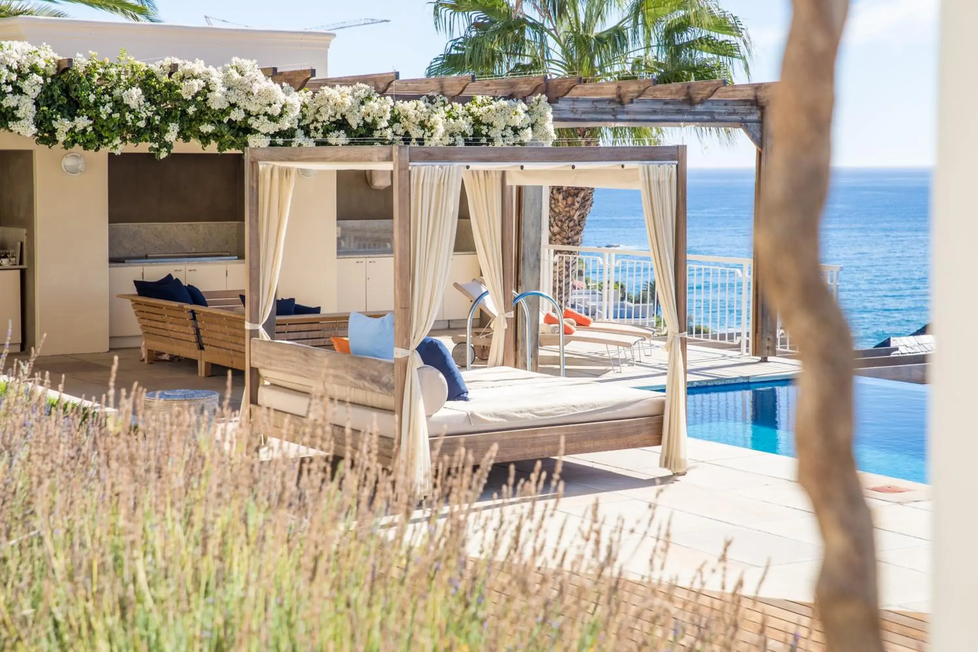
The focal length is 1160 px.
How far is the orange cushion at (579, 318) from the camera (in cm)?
1206.2
